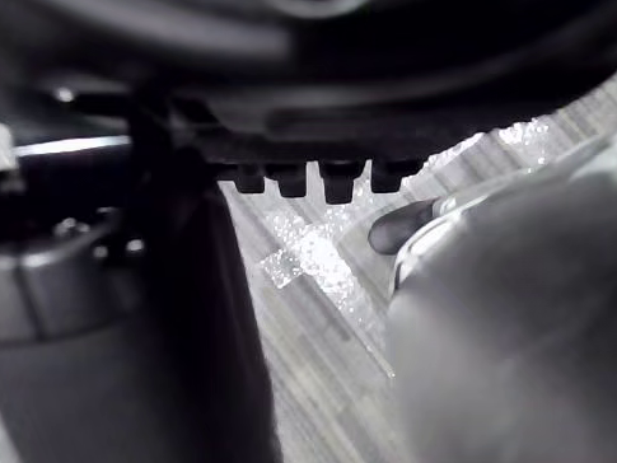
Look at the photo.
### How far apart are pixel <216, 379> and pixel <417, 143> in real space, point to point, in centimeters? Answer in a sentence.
distance from pixel <216, 379> to pixel <417, 143> is roughly 5.4 centimetres

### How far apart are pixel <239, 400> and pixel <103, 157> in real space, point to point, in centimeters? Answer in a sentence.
distance from pixel <239, 400> to pixel <103, 157> is roughly 4.7 centimetres

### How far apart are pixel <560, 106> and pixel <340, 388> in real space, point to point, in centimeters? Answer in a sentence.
distance from pixel <560, 106> to pixel <340, 388> is roughly 64.3 centimetres

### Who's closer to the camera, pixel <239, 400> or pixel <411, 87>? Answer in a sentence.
In the comparison between pixel <239, 400> and pixel <411, 87>, the closer to the camera is pixel <411, 87>.

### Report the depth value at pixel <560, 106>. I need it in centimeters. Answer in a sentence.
The estimated depth of pixel <560, 106> from the camera is 6.5 centimetres.

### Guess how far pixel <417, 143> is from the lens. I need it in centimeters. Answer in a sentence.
The camera is separated from pixel <417, 143> by 7.1 centimetres.

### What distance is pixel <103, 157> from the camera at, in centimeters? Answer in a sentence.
The range from the camera to pixel <103, 157> is 5.0 centimetres.

